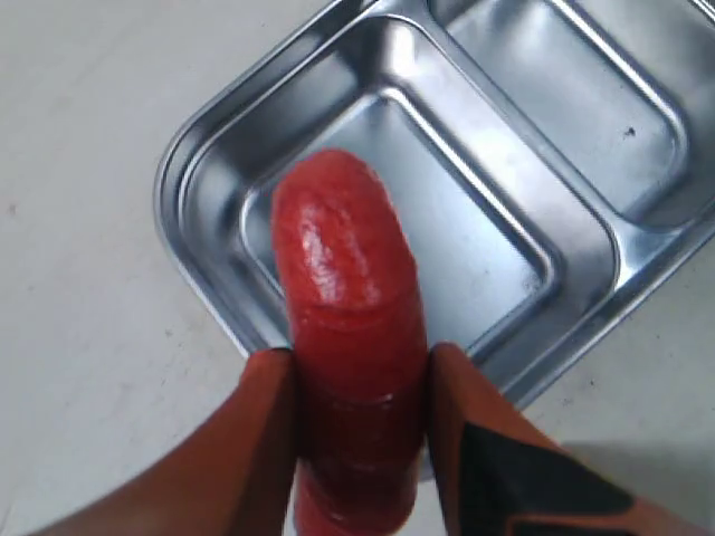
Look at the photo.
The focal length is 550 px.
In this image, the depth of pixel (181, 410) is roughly 238 millimetres.
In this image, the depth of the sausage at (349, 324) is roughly 96 millimetres.
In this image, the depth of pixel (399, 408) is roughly 89 millimetres.
